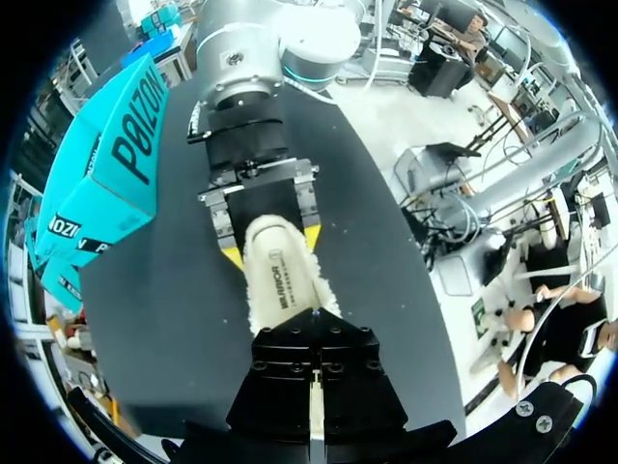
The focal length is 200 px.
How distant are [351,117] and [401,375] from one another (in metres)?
1.485

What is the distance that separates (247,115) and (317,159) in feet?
0.546

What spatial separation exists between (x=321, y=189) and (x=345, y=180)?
0.135 feet

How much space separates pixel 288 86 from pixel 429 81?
189.8 cm

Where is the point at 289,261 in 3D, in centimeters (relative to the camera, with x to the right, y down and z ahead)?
(-3.4, 2.5, 23.5)

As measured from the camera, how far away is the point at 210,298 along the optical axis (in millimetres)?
240

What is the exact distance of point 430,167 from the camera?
84.0cm

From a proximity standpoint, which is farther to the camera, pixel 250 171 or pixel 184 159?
pixel 184 159

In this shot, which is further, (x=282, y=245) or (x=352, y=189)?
(x=352, y=189)

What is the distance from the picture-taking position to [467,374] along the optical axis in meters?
0.922

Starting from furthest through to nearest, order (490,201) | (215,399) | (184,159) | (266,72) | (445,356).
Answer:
(490,201) → (184,159) → (445,356) → (215,399) → (266,72)

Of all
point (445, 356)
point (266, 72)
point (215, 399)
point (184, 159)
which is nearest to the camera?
point (266, 72)

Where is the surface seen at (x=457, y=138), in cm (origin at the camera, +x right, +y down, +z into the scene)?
(127.6, -92.9, 138.1)

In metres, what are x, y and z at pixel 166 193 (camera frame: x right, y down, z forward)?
(-0.254, -0.077, 0.267)

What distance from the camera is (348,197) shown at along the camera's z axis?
0.290m

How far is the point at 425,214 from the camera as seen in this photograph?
0.973m

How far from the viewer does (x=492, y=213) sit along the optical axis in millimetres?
778

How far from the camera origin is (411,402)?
224 mm

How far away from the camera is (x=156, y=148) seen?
0.904 feet

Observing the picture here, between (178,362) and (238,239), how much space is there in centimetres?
21.6

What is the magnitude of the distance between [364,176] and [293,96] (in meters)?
0.229

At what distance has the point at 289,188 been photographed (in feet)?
0.935

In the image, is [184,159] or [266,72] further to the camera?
[184,159]
